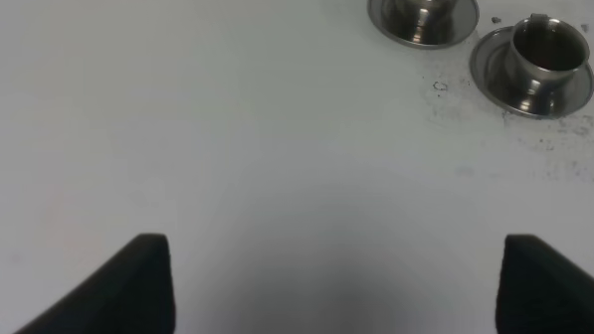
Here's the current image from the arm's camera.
**how far sideways is the cup at (547,52) from the tool tip
Use a full sentence.**
Taken left-right from the claw, the cup at (547,52) is located 170 millimeters right.

**Along the approach vector, what's the offset from the TCP to the cup at (547,52)? Use a full sentence.**
In the gripper's forward direction, the gap from the tips to the cup at (547,52) measures 341 millimeters.

